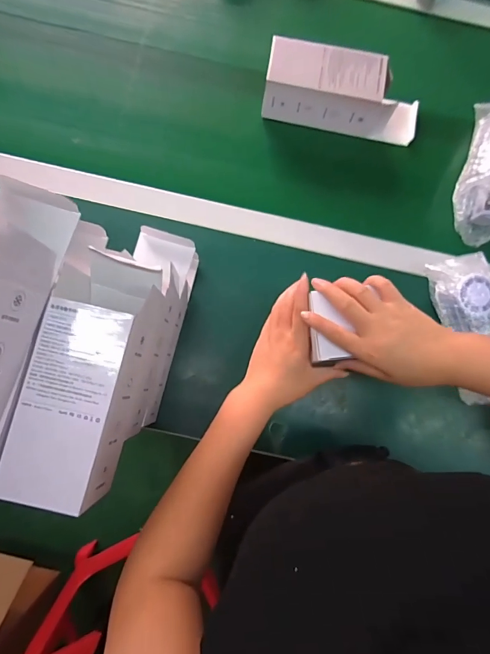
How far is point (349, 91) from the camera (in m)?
0.503
